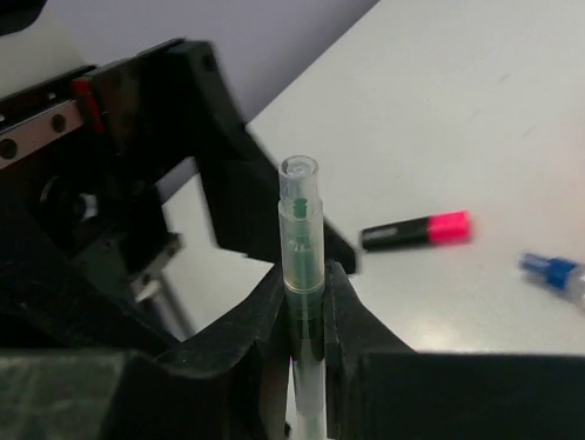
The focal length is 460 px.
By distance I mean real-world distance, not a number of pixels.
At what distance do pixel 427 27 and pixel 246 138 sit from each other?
1.654 feet

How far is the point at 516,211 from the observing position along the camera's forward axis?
0.393 metres

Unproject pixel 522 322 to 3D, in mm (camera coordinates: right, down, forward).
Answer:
(175, 79, 339)

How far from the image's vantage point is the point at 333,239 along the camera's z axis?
0.673 ft

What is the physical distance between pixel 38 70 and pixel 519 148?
1.328ft

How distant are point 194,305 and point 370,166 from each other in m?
0.255

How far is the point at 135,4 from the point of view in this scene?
0.596 metres

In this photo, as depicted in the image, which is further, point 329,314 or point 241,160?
point 241,160

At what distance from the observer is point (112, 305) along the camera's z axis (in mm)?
134

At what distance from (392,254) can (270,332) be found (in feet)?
1.168

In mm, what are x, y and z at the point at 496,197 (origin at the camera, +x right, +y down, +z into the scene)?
(188, -21, 410)

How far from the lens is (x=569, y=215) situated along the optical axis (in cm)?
36.5

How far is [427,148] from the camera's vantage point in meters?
0.487

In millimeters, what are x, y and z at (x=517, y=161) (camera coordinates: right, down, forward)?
(213, -55, 420)

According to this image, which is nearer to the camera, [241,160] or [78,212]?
[78,212]

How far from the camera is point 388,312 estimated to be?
404 mm

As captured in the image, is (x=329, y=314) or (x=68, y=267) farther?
(x=68, y=267)

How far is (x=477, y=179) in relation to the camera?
43.2 centimetres

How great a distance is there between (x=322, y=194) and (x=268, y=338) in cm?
44.5

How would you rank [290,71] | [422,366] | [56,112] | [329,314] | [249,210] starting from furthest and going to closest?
[290,71] > [249,210] > [56,112] > [329,314] > [422,366]

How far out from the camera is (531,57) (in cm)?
48.3

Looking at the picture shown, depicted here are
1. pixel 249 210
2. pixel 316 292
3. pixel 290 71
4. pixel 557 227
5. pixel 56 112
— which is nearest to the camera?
pixel 316 292

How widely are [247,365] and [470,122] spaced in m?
0.466
